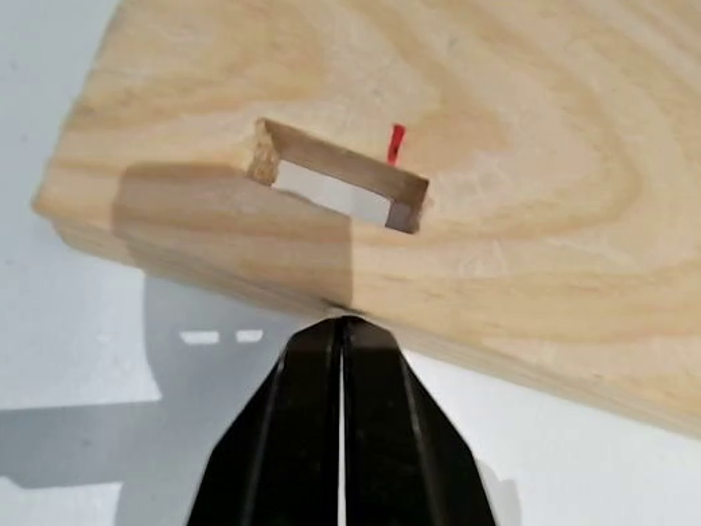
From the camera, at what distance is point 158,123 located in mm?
94

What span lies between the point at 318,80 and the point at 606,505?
5.60 inches

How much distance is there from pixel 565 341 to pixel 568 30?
0.300 ft

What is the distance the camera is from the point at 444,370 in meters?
0.11

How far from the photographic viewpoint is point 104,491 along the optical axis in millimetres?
96

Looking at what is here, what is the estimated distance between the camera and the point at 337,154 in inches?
4.16

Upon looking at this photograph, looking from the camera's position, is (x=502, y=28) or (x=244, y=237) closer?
(x=244, y=237)

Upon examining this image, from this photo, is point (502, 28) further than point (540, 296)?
Yes

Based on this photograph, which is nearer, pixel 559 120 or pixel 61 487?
pixel 61 487

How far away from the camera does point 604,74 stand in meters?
0.12

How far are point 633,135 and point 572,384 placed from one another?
0.07 meters

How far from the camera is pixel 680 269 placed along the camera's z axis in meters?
0.11

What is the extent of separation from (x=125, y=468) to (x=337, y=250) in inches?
3.04

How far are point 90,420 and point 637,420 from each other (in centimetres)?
15.1

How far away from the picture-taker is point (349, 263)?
0.09 m

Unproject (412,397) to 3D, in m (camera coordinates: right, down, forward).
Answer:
(0.011, 0.023, 0.068)

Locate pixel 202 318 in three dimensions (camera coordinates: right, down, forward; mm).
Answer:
(-39, 15, 107)

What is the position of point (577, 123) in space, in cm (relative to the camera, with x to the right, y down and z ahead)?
(6.2, -3.8, 11.7)

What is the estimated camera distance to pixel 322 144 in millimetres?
104

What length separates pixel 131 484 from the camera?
0.321 ft

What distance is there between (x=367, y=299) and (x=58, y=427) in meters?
0.08
